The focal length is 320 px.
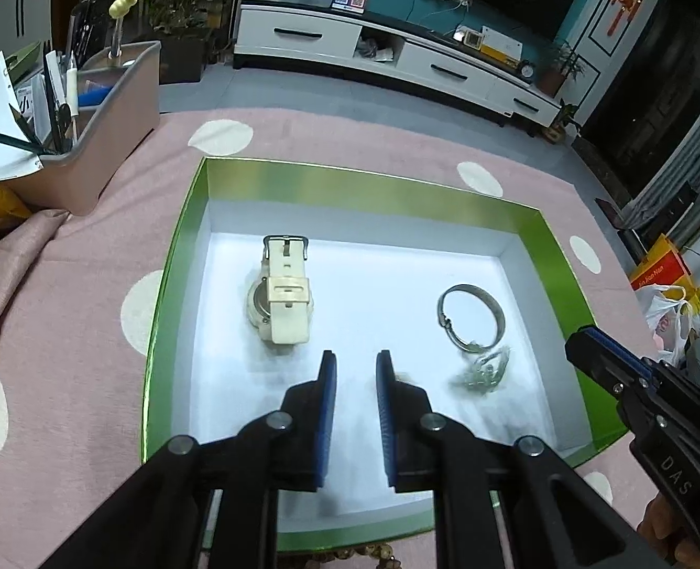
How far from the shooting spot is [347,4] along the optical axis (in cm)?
114.7

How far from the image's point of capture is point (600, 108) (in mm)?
1793

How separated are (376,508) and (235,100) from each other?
1425 millimetres

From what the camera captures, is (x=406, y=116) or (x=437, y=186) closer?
(x=437, y=186)

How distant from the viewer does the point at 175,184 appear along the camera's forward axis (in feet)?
0.821

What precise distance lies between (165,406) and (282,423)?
77mm

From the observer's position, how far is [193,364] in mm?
176

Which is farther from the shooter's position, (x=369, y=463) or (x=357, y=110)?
(x=357, y=110)

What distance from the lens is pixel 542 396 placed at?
22.5 centimetres

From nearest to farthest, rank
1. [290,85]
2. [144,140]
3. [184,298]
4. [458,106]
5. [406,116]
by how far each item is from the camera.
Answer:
[184,298] → [144,140] → [290,85] → [406,116] → [458,106]

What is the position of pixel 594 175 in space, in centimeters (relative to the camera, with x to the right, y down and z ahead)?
(203.9, -89.4, 199.7)

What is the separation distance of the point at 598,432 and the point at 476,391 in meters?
0.108

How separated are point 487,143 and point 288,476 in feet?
6.083

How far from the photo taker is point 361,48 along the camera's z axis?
1.345 meters

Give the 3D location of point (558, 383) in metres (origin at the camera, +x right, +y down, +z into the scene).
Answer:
(0.170, 0.082, 0.214)

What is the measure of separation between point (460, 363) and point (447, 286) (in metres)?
0.069

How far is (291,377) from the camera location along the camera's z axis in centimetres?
19.1

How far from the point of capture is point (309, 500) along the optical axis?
0.498 feet

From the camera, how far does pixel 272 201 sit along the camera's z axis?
0.696 ft

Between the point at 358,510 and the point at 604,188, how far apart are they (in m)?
2.853

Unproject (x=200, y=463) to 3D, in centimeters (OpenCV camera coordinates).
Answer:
(-3.7, 4.5, 6.5)

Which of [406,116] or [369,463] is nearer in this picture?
[369,463]

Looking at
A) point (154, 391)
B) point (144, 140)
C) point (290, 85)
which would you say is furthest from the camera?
point (290, 85)
